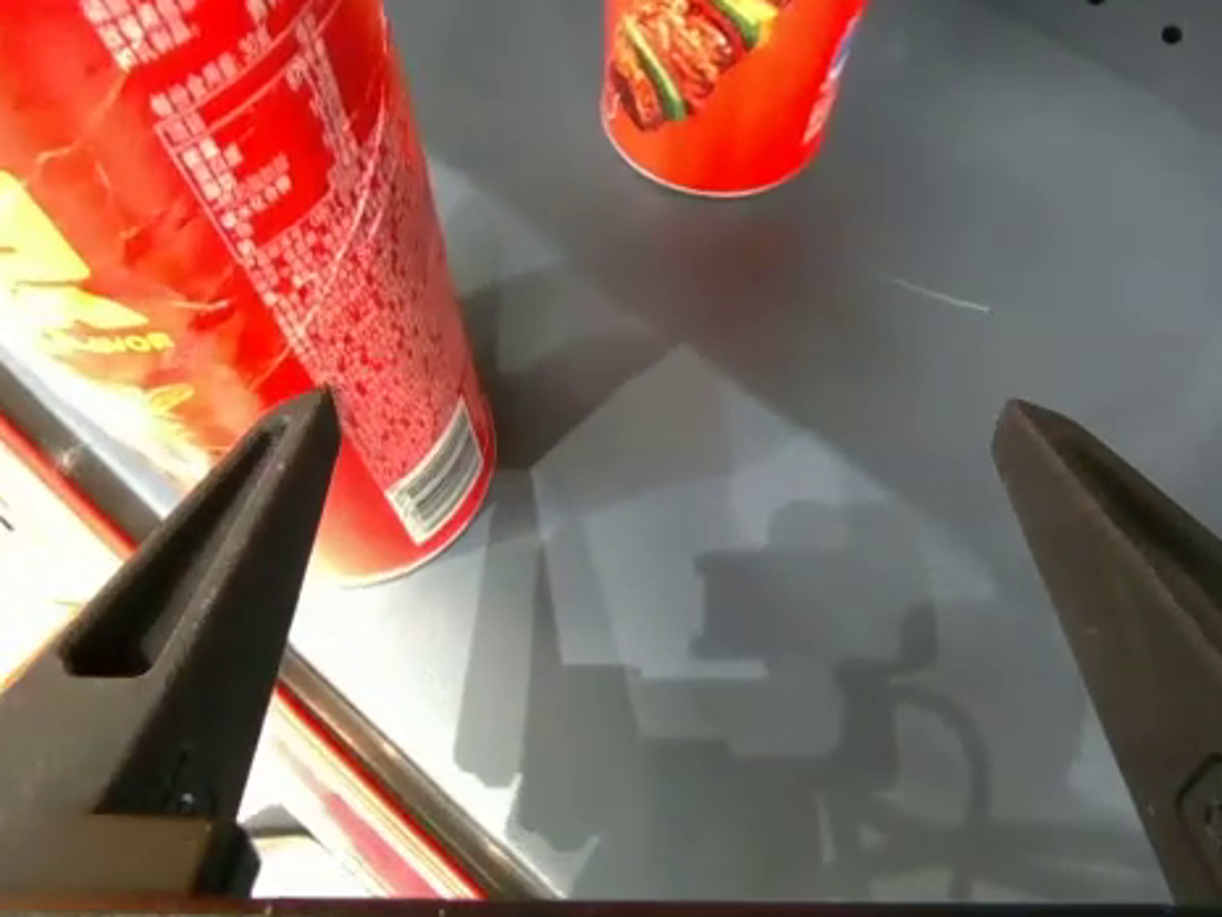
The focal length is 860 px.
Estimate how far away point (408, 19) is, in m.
0.301
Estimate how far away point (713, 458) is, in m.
0.229
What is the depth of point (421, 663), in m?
0.208
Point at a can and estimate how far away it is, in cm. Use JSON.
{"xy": [724, 40], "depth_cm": 21.2}
